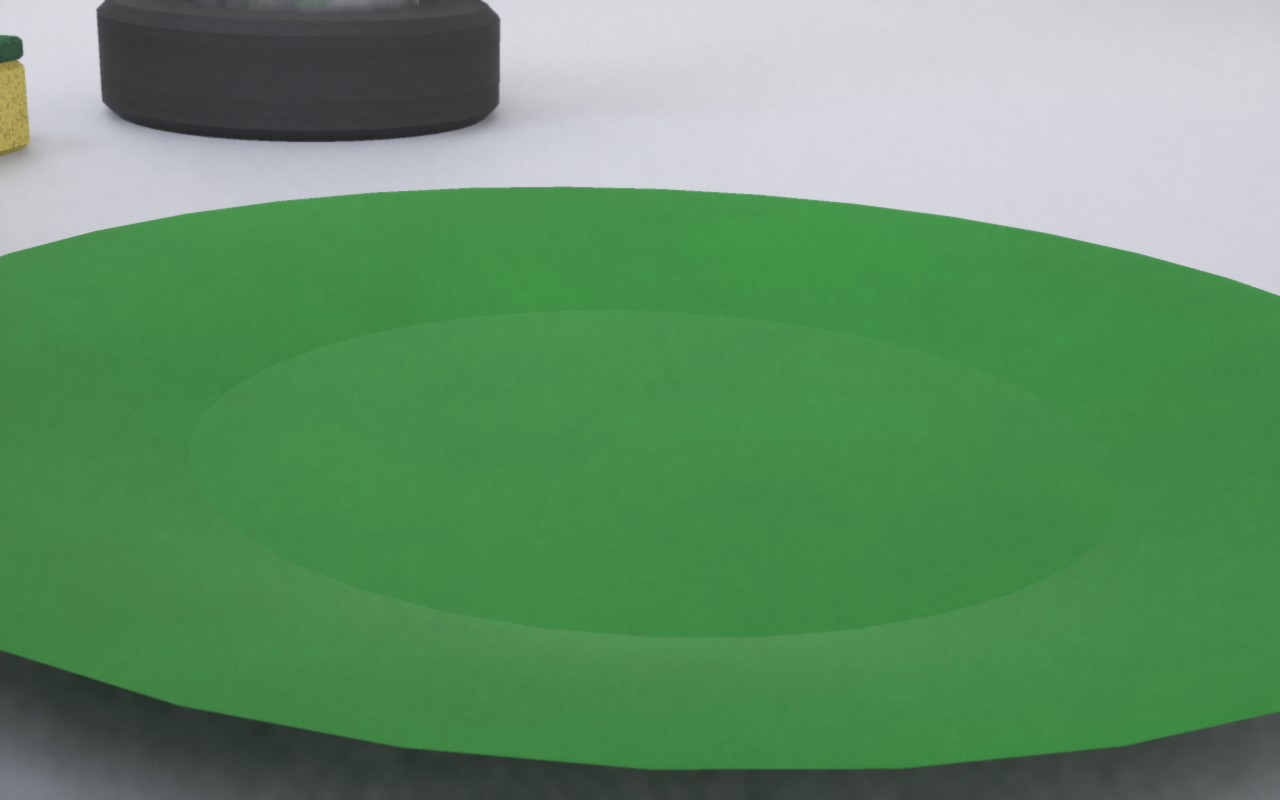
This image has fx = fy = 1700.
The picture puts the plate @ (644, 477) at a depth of 23.9 cm.
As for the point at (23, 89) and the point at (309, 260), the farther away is the point at (23, 89).
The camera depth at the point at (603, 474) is 24.0 cm.
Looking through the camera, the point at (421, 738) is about 14.3 cm away.
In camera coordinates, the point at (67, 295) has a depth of 28.1 cm.
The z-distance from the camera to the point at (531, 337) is 30.3 cm.
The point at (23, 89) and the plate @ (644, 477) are 29.7 cm apart.
